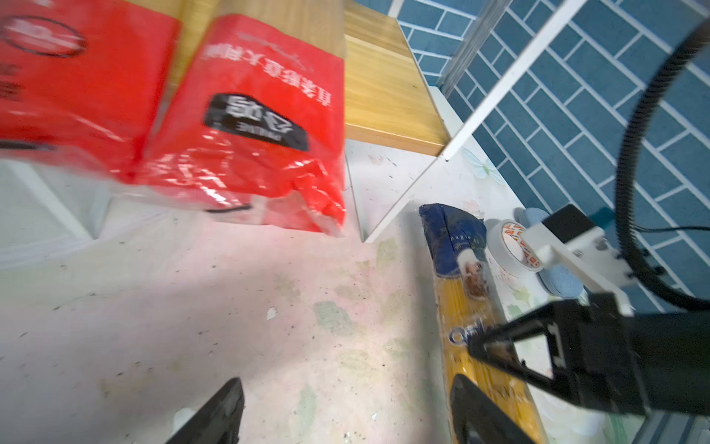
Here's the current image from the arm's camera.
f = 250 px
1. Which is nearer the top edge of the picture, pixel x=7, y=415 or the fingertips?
The fingertips are closer to the top edge than pixel x=7, y=415.
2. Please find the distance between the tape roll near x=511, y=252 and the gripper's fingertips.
About 423 mm straight-line.
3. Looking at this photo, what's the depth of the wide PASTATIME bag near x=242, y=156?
96 mm.
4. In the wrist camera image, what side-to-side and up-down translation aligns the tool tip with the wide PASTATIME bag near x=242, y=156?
40 mm to the left and 71 mm up in the tool frame.
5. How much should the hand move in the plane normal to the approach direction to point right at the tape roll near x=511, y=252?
To line the gripper up with the tape roll near x=511, y=252 in its own frame, it should move 275 mm to the right and 120 mm down.
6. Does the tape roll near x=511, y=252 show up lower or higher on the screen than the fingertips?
In the image, the tape roll near x=511, y=252 appears higher than the fingertips.
